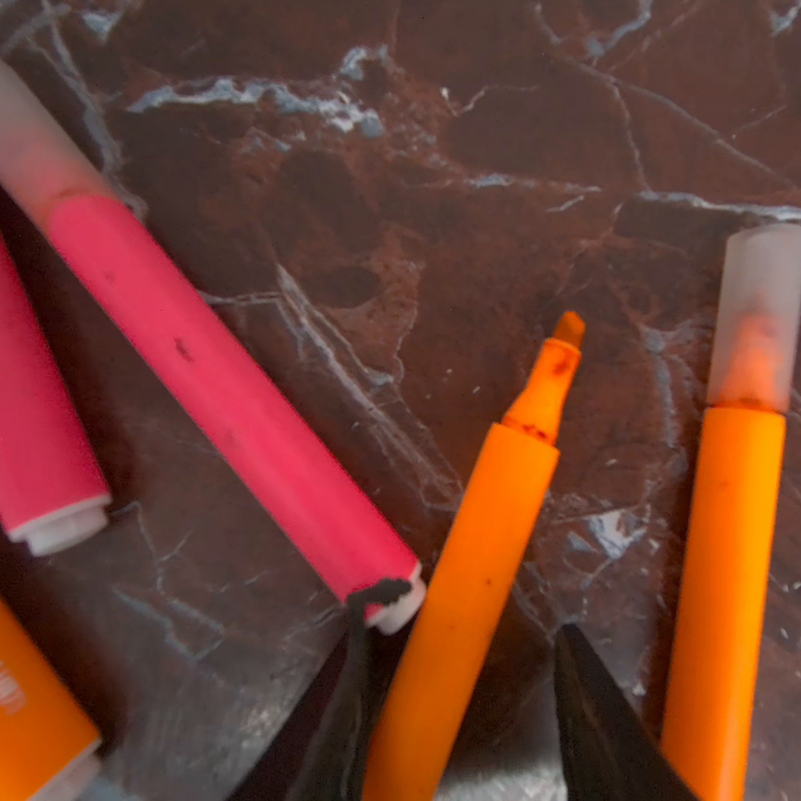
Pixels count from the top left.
From the camera's view, which side of the orange pen at (442, 660) should you push, right or left, to slide it away from the translucent pen cap at (763, 282)?
Right.
If the image were rotated 180 degrees, which side of the translucent pen cap at (763, 282) would the orange pen at (442, 660) be on, right or left?
Right.
